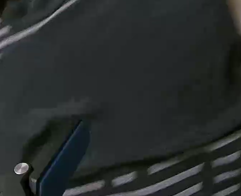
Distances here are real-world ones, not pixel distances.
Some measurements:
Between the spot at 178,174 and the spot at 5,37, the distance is 0.302 m.
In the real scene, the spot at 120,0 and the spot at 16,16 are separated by 0.172 m, point to point.
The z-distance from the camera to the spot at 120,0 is 0.236 m.
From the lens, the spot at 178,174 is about 0.221 m away.
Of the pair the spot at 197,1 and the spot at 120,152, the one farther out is the spot at 120,152.
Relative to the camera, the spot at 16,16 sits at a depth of 0.297 m.
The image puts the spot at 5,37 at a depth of 0.304 m.
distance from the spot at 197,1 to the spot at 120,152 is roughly 0.176 m
